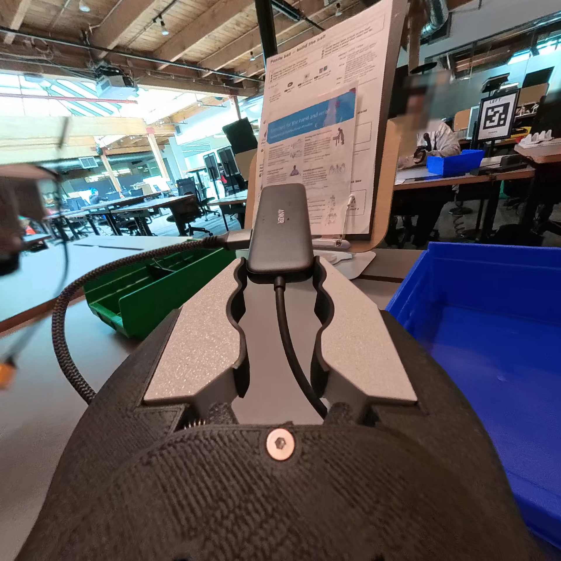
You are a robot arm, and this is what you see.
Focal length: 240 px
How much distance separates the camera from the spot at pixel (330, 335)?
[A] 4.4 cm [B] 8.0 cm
B
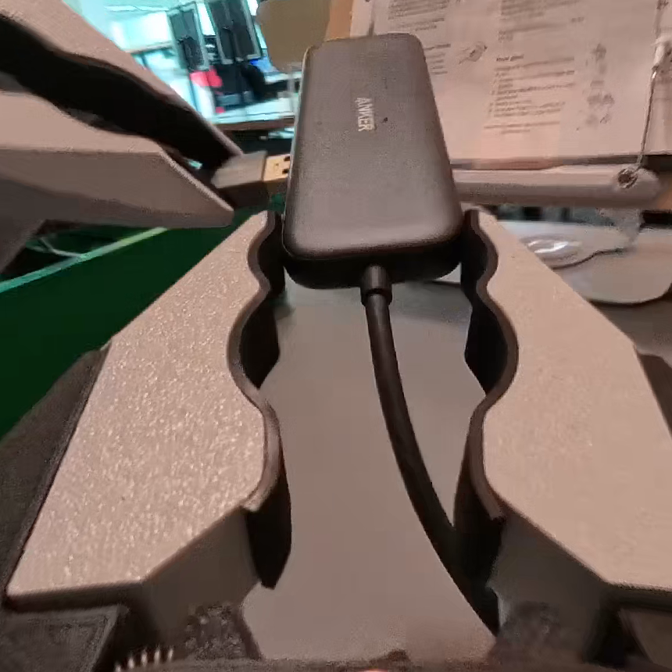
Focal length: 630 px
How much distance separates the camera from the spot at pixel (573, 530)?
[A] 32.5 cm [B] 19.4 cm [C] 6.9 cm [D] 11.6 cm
C
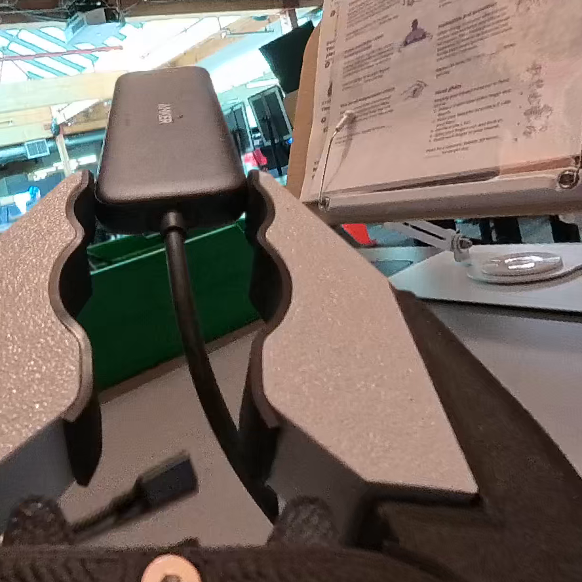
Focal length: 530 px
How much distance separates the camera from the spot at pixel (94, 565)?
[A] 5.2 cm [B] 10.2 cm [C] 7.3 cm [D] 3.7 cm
A
